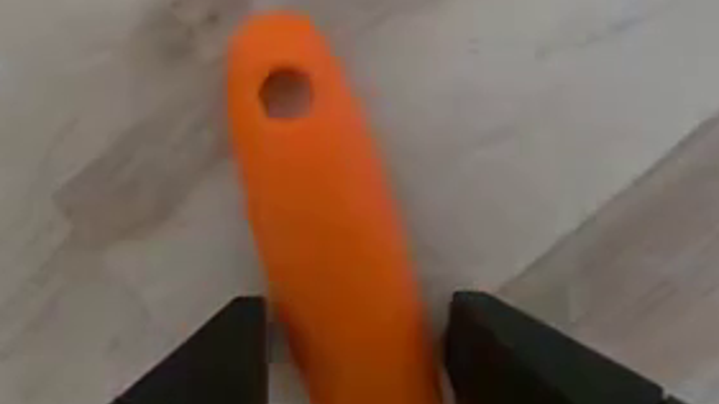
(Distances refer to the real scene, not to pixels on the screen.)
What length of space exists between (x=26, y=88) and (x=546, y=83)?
0.227ft

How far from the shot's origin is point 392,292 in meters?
0.107

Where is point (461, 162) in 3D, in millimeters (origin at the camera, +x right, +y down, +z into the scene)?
(13, -5, 111)

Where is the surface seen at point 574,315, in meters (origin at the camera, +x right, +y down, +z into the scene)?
(0.028, 0.015, 0.113)

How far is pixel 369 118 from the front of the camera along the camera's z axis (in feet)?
0.360

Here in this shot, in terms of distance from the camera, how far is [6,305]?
11.2cm

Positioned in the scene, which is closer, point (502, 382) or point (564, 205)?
point (502, 382)

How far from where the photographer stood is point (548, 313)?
0.113 meters

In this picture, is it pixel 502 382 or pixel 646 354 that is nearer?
pixel 502 382

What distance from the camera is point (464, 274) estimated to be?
112mm

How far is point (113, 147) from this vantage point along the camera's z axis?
11.0 cm

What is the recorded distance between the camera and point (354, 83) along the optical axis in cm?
10.9

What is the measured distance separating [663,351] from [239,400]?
6.3 centimetres

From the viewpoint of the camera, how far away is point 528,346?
0.089 metres

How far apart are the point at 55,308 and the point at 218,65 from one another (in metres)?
0.041

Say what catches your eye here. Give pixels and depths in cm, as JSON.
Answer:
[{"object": "orange spatula", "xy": [333, 297], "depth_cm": 10.6}]
